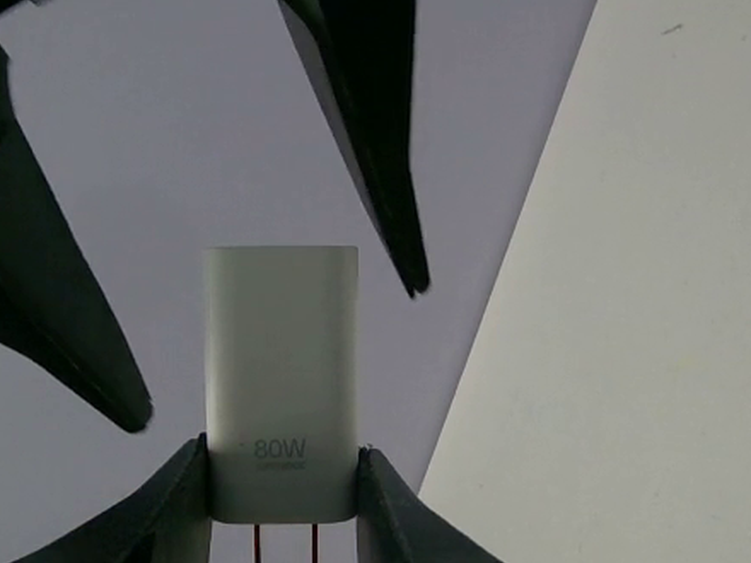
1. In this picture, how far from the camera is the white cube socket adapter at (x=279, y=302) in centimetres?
12.9cm
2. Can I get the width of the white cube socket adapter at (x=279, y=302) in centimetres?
2.9cm
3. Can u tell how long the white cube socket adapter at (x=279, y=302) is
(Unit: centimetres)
5.4cm
